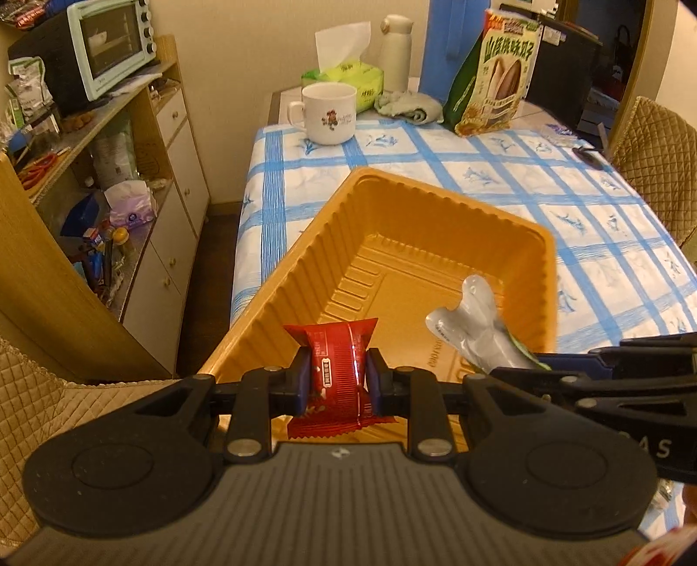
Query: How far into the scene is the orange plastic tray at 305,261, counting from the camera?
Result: 24.6 centimetres
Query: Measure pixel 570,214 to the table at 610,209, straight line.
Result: 13.3 centimetres
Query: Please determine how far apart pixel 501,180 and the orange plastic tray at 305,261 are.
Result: 35.5 centimetres
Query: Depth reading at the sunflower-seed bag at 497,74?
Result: 43.2 centimetres
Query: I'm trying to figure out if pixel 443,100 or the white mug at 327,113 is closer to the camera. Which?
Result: the white mug at 327,113
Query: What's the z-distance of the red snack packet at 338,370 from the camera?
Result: 13.8 centimetres
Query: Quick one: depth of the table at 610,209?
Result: 41.5 centimetres
